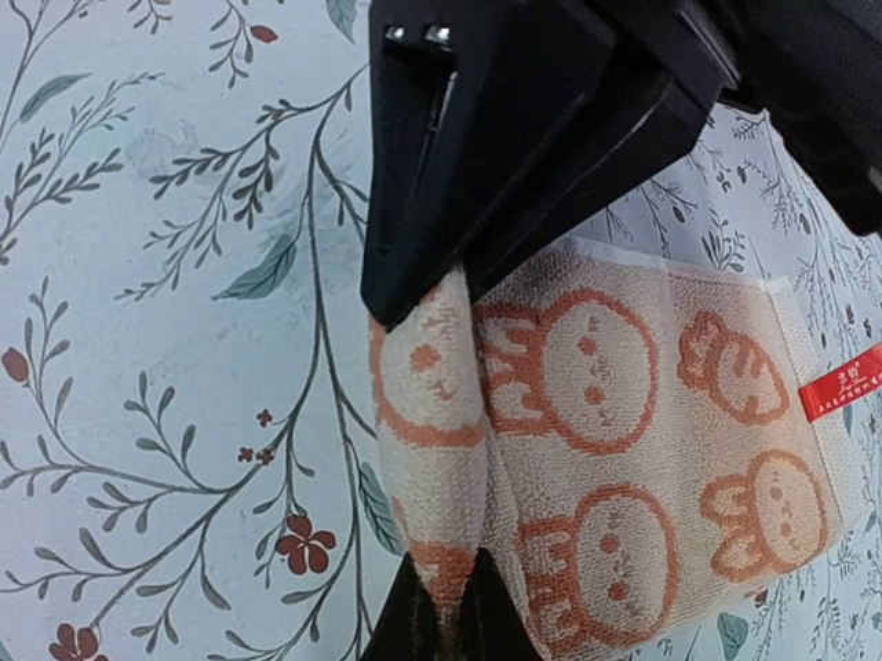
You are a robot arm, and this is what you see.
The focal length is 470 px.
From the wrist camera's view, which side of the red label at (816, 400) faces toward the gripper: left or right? left
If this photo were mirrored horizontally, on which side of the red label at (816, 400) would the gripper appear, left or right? right
